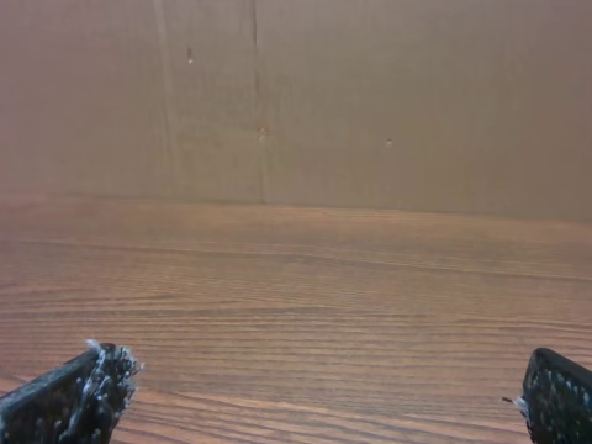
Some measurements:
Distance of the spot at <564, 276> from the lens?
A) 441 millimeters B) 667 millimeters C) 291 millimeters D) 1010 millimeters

A) 441 millimeters

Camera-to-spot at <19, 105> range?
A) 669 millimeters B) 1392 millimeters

A) 669 millimeters

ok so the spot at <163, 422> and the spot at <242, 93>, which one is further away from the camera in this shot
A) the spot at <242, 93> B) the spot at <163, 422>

A) the spot at <242, 93>

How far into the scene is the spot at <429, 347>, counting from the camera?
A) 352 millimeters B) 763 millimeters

A) 352 millimeters

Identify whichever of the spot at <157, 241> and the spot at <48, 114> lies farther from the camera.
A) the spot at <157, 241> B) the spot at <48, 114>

B) the spot at <48, 114>

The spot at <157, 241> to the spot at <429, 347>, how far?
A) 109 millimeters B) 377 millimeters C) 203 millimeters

B) 377 millimeters

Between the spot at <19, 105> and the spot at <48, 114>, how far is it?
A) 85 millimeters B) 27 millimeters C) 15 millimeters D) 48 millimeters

D) 48 millimeters

